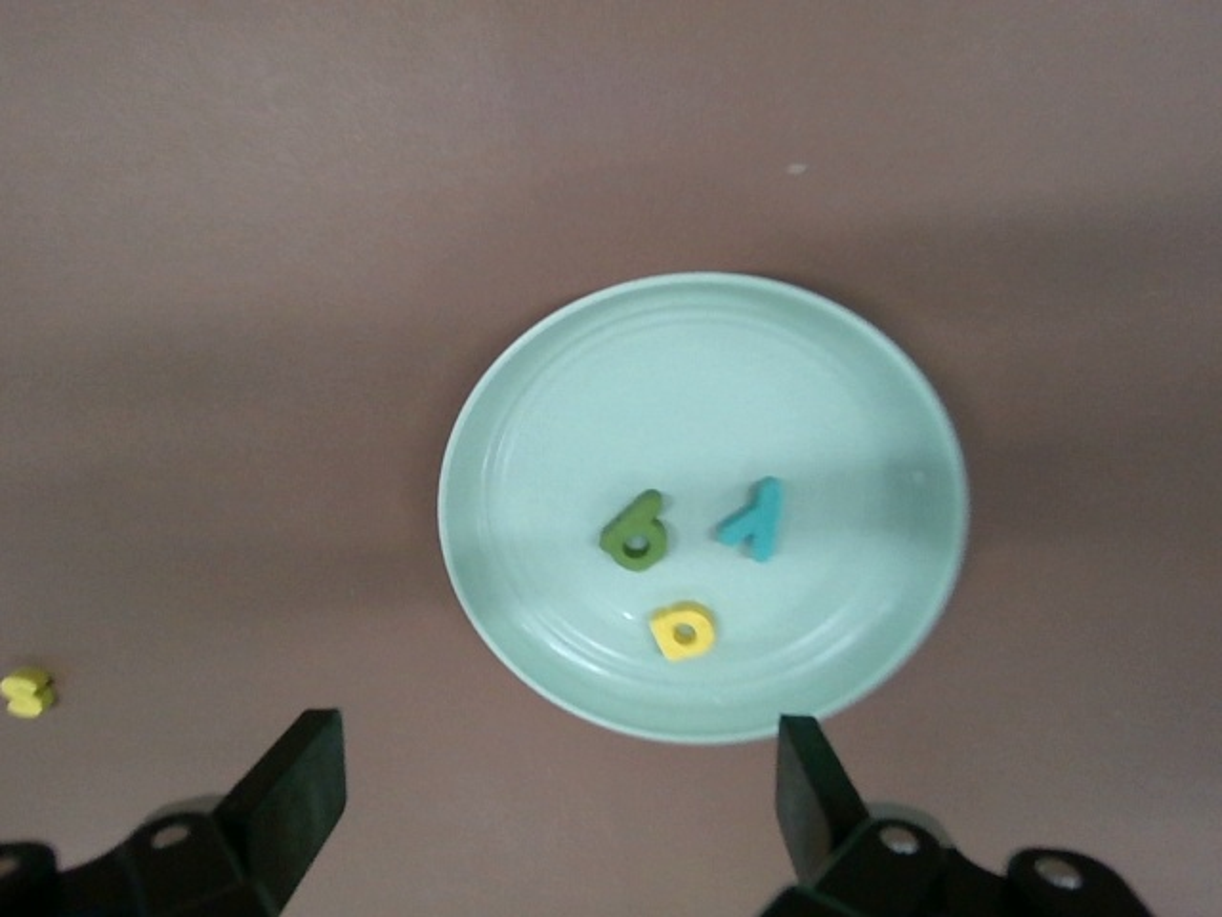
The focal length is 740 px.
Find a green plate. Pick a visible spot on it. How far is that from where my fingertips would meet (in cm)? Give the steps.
Where the fingertips would meet: pixel (567, 730), depth ~ 16.4 cm
Green plate: pixel (690, 386), depth ~ 27.8 cm
Forward = object depth - fingertip depth = 27.8 - 16.4 = 11.4 cm
Right of the fingertips ~ 3.9 cm
Down from the fingertips ~ -8.8 cm
Total distance = sqrt(forward**2 + right**2 + down**2) = sqrt(11.4**2 + 3.9**2 + (-8.8)**2) = 14.9 cm
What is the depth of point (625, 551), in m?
0.30
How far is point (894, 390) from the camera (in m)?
0.26
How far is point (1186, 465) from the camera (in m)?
0.28
